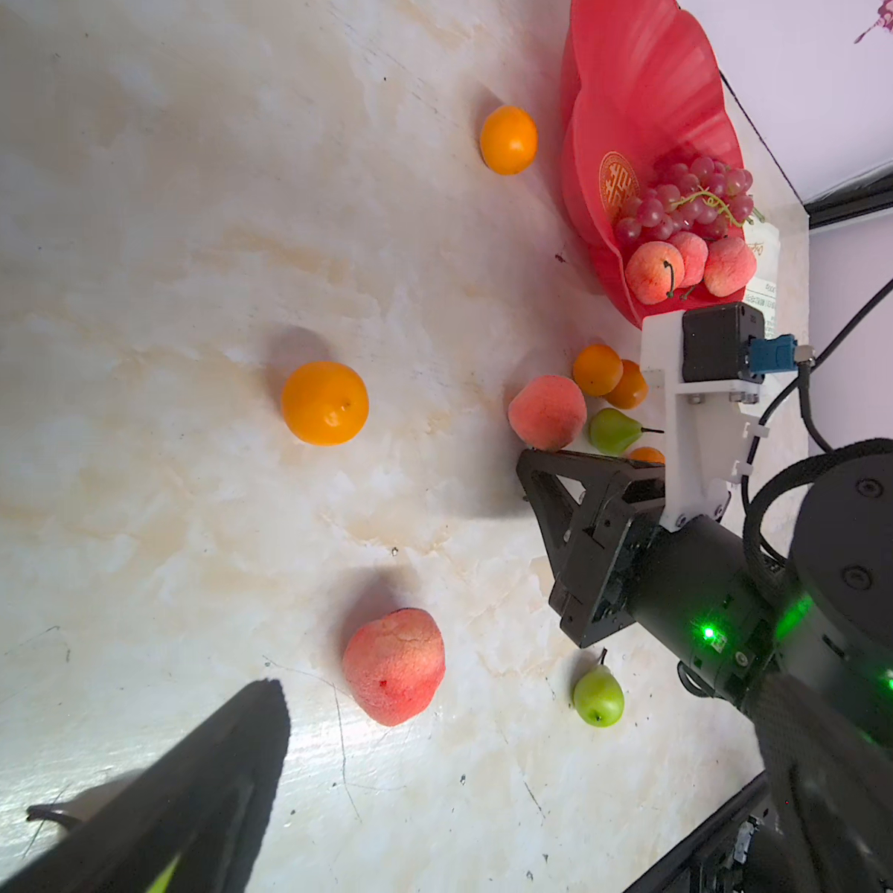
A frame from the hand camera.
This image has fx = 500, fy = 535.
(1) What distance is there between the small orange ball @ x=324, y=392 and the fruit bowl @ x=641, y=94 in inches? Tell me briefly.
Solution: 13.9 inches or so.
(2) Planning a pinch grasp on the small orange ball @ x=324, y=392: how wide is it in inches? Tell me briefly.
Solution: Roughly 1.3 inches.
